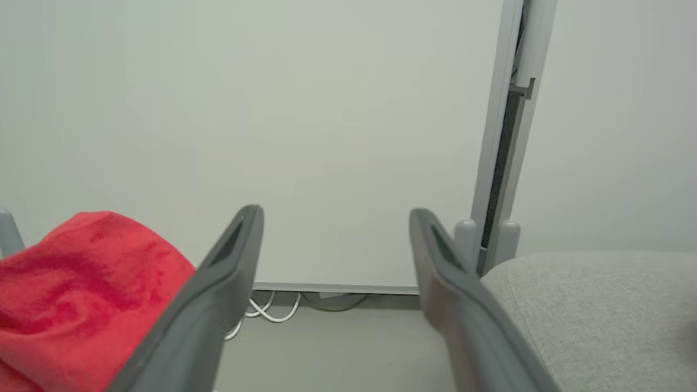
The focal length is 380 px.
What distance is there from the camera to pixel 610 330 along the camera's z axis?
30.0 cm

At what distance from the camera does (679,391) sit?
0.787 ft

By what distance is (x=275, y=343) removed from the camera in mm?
741

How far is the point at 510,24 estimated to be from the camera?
573 mm

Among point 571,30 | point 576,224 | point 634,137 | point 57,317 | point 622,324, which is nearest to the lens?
point 57,317

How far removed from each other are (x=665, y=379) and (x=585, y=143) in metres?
0.48

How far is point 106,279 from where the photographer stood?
18.8cm

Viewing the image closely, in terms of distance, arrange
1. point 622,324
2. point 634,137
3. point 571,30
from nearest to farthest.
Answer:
point 622,324
point 571,30
point 634,137

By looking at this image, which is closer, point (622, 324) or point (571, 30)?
point (622, 324)

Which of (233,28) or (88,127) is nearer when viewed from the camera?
(233,28)

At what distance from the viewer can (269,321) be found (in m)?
0.80

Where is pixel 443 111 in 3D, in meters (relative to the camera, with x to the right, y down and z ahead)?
(0.157, -0.142, 0.629)

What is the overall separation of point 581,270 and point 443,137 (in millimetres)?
327

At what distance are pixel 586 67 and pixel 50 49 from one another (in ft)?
2.90

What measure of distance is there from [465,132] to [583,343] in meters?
0.41

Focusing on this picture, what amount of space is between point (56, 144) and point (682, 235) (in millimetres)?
1205

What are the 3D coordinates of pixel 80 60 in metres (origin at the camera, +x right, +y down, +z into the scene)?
(-0.456, -0.231, 0.611)

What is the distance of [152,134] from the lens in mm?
663

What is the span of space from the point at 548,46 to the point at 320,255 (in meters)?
0.54

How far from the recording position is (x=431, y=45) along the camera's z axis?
1.927 ft

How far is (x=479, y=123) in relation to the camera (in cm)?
63.5

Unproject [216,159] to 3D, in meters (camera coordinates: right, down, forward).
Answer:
(-0.245, -0.066, 0.679)
